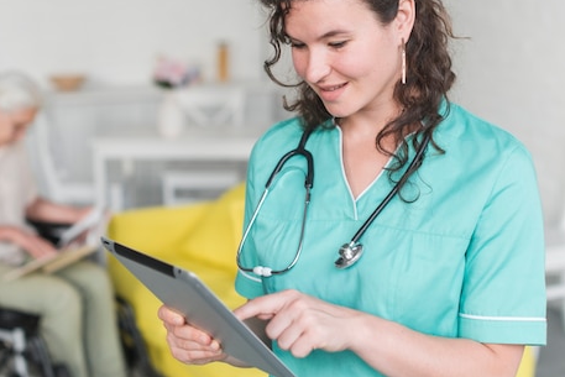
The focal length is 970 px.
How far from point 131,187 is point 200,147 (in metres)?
1.41

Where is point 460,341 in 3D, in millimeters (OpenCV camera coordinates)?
(215, 185, 1185)

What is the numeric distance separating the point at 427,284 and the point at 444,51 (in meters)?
0.32

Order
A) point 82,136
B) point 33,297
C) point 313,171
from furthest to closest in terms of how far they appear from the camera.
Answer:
point 82,136 → point 33,297 → point 313,171

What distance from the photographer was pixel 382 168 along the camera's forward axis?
4.22 ft

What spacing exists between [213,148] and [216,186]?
479 mm

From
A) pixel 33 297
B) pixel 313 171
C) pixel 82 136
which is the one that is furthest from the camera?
pixel 82 136

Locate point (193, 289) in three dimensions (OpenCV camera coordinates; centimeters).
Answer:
(-10, 11, 107)

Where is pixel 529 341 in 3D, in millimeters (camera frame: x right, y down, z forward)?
(298, 185, 1185)

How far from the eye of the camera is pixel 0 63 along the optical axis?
5.83 m

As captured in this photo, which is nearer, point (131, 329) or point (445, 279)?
point (445, 279)

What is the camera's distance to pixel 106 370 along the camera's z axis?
329 cm

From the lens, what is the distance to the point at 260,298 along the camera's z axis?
117cm

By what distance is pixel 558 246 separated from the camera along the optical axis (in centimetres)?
376

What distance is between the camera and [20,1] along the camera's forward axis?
5.83 meters

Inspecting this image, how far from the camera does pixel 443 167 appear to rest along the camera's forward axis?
4.05ft

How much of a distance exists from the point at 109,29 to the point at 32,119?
2820 mm

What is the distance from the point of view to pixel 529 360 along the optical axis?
2.41 meters

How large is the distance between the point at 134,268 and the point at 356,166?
336 mm

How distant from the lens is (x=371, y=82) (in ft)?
4.00

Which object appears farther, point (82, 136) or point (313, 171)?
point (82, 136)

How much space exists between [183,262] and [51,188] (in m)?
1.64

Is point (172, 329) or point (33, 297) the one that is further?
point (33, 297)
